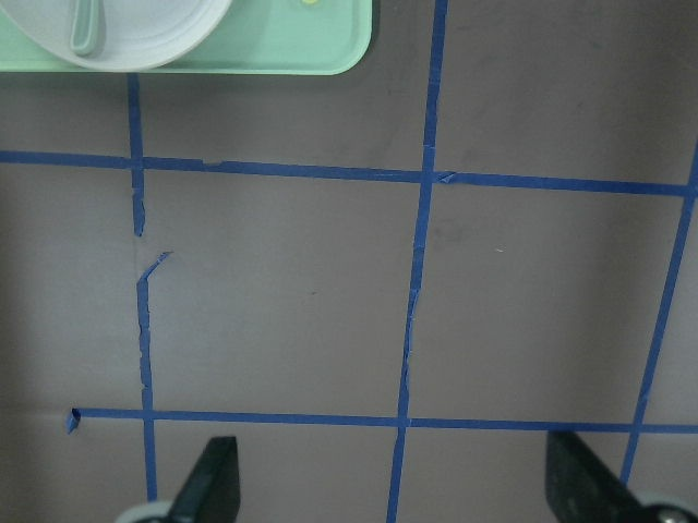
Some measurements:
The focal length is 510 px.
Prompt: Judging from the image, how far is pixel (166, 416) from pixel (458, 452) in inches?
Response: 11.5

Prompt: Pixel (458, 452) — depth in inches?
Response: 20.2

Prompt: Where along the depth axis is pixel (311, 98), counting from the camera in inches?
Response: 16.3

Prompt: What is the depth value of pixel (255, 135) in inches?
Response: 16.6

